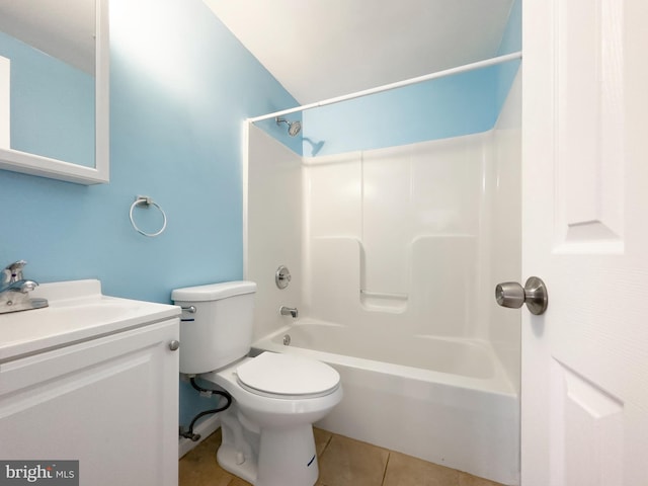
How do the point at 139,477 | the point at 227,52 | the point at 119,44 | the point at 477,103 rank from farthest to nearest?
1. the point at 477,103
2. the point at 227,52
3. the point at 119,44
4. the point at 139,477

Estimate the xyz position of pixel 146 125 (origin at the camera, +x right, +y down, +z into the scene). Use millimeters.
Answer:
(-730, -485, 1055)

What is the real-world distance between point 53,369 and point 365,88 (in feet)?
7.23

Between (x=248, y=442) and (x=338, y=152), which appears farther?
(x=338, y=152)

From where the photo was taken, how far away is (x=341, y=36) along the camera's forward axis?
4.91 feet

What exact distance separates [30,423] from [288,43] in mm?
1911

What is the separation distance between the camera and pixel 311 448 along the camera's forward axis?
102 cm

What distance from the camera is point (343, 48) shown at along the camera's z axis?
5.18ft

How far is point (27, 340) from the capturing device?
453 mm

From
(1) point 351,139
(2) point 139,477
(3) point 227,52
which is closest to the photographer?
(2) point 139,477

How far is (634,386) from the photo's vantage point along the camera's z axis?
0.81 ft

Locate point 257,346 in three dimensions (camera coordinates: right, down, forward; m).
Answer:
(-0.37, 0.58, 1.45)

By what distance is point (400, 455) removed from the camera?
116 cm

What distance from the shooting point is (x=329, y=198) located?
2.12 meters

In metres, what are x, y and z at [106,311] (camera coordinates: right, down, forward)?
(-0.64, 0.20, 0.76)

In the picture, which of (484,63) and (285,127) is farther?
(285,127)

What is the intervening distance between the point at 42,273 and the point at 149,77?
846 mm

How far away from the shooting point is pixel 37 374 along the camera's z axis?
458 millimetres

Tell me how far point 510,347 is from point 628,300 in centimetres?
113

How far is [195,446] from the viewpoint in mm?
1225

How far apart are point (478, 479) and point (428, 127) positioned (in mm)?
2024

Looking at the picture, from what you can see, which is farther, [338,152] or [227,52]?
[338,152]

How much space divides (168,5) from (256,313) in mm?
1582
